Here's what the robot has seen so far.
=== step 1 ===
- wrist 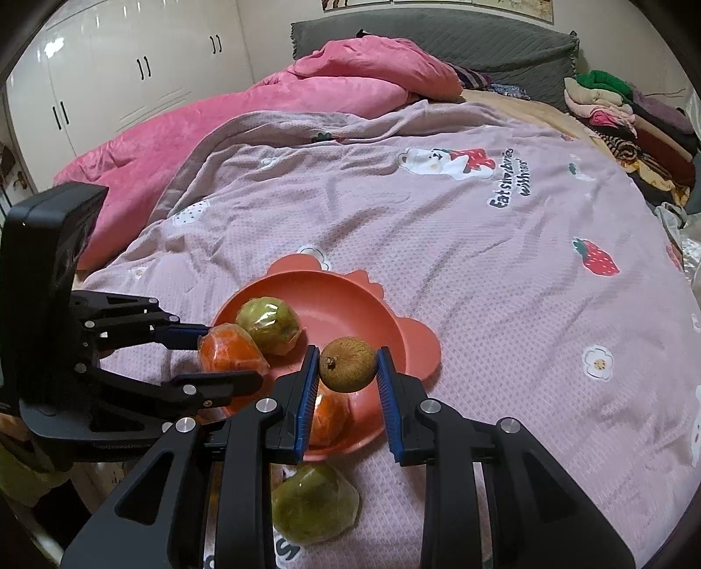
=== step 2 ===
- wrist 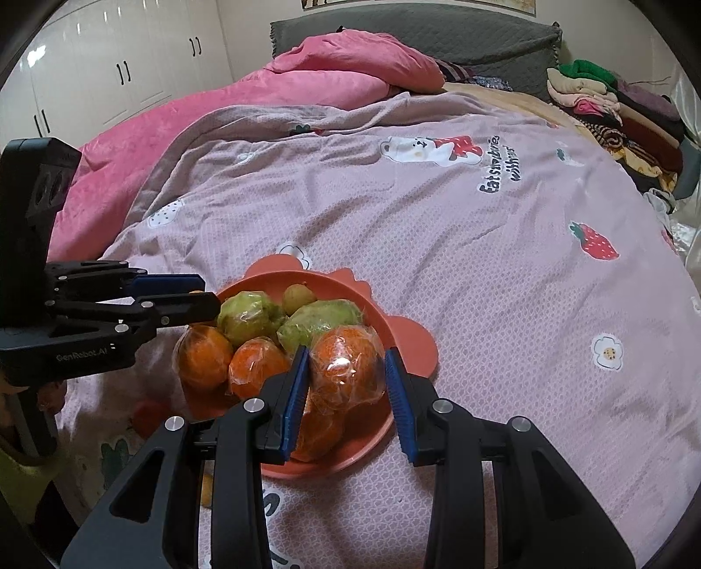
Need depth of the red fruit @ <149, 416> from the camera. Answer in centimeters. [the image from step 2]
About 12.9 centimeters
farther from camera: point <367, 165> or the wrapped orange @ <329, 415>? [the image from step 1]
Point <367, 165>
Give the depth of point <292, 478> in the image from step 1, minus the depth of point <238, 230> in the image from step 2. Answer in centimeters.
-13.1 centimeters
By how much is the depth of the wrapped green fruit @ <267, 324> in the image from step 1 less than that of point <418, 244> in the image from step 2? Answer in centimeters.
3.5 centimeters
